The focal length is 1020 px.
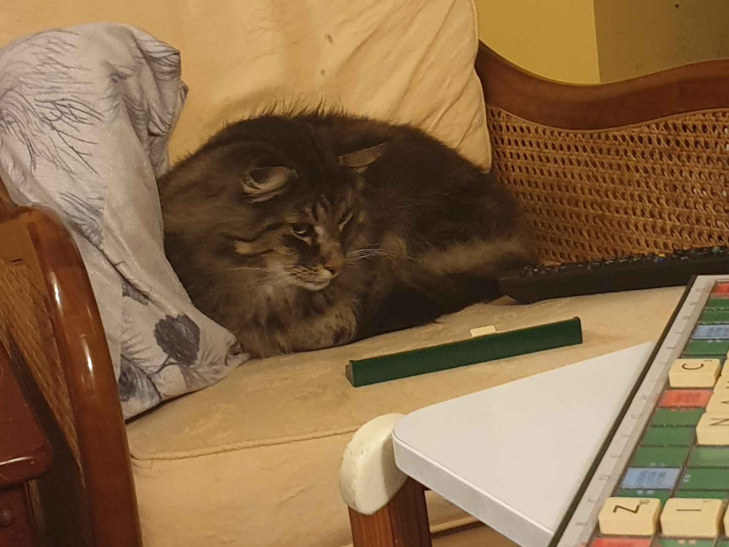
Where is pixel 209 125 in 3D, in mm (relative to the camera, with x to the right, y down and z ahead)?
(-208, -199, 1366)

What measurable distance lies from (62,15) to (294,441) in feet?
2.28

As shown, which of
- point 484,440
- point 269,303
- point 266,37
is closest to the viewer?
point 484,440

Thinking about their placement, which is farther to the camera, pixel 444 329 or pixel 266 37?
pixel 266 37

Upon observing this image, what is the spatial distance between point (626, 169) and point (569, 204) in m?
0.11

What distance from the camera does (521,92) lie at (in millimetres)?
1503

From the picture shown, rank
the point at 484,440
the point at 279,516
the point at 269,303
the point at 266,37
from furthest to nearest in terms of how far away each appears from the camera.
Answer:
the point at 266,37, the point at 269,303, the point at 279,516, the point at 484,440

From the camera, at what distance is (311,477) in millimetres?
925

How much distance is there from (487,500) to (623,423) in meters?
0.08

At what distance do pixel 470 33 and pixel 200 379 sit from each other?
74 centimetres

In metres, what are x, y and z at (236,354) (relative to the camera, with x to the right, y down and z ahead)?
(-0.15, 0.09, 1.17)

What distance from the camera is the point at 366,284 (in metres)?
1.24

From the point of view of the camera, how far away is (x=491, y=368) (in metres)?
1.03

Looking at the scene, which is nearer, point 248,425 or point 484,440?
point 484,440

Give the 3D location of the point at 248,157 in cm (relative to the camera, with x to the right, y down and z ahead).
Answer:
(-14, -14, 122)

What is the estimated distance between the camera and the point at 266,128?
1264 millimetres

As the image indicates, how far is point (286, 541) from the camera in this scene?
3.06 ft

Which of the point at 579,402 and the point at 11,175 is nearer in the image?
the point at 579,402

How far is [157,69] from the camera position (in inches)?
49.2

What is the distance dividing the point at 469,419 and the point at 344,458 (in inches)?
2.6

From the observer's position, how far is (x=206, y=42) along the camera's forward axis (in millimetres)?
1391

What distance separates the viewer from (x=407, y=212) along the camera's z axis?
1.31m

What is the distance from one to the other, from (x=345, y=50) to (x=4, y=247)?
0.64 m
